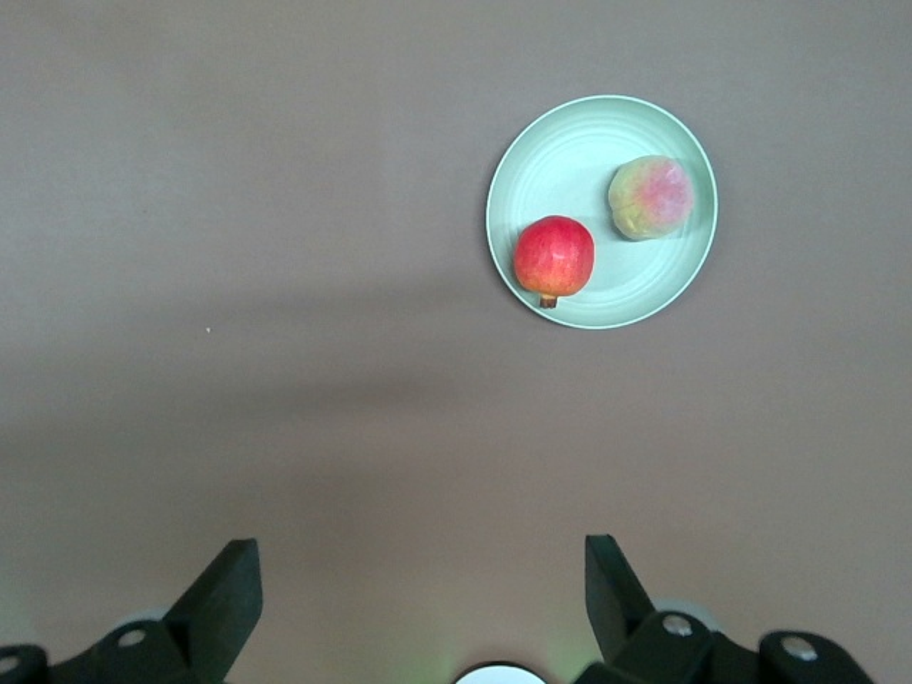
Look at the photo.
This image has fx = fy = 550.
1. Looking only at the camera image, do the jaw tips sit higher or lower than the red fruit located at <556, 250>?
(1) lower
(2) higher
1
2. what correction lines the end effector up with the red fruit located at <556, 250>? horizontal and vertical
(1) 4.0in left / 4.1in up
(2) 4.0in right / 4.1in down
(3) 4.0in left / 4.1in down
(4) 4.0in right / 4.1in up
4
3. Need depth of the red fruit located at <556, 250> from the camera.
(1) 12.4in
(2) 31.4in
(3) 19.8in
3
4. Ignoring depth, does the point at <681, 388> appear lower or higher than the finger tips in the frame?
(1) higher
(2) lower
1
